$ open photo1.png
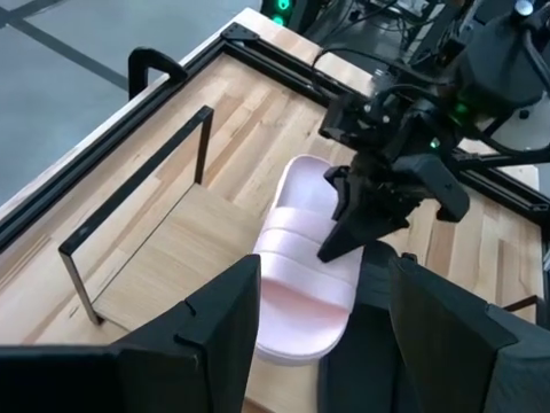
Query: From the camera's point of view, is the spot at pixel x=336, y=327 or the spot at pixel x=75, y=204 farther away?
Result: I think the spot at pixel x=75, y=204.
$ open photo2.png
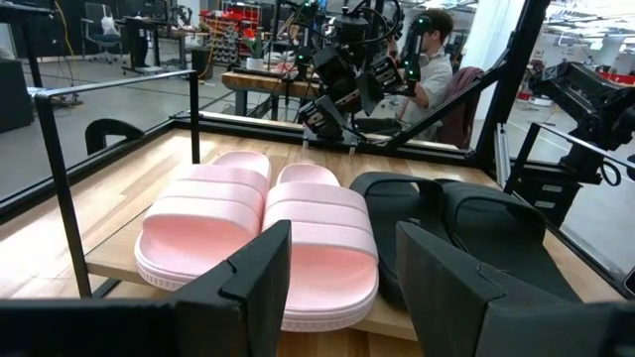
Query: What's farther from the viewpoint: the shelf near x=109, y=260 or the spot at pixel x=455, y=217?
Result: Probably the spot at pixel x=455, y=217.
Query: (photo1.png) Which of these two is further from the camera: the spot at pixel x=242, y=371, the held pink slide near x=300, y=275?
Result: That would be the held pink slide near x=300, y=275.
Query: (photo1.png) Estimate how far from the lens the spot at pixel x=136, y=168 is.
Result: 55 cm from the camera.
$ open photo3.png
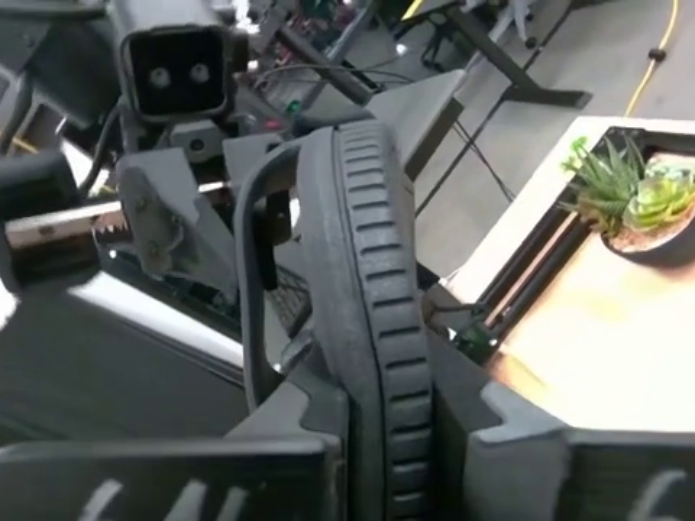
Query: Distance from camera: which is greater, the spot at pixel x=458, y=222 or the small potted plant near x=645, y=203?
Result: It's the spot at pixel x=458, y=222.
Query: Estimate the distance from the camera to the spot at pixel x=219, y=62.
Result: About 22 cm.
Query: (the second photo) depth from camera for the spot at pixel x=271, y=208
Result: I'd estimate 26 cm.
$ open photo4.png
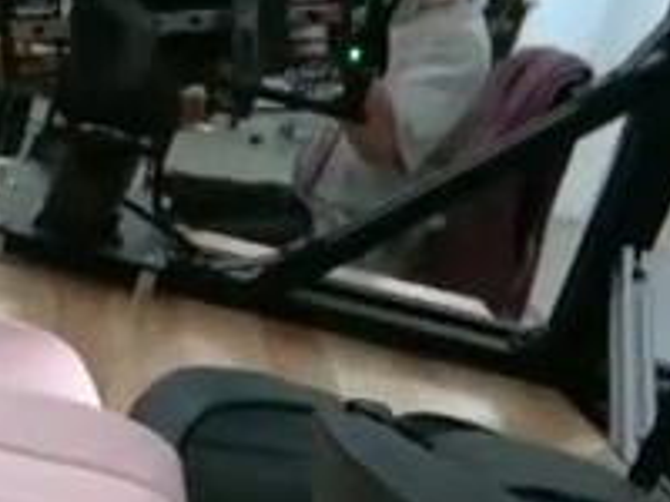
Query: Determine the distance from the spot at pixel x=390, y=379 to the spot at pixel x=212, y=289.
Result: I get 14 cm.
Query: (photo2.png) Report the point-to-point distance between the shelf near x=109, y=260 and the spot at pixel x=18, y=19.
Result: I'd say 445 cm.
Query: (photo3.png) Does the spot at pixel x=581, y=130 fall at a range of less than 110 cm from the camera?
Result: Yes.
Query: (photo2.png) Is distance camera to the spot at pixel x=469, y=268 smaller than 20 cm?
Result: Yes.
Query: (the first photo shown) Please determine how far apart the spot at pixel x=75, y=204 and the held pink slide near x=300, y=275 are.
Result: Close to 33 cm.
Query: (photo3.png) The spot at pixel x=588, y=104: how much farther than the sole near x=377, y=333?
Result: Roughly 213 cm farther from the camera.
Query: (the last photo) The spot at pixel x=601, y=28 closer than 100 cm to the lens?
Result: No.
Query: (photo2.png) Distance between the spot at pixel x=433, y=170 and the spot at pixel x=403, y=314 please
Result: ~51 cm
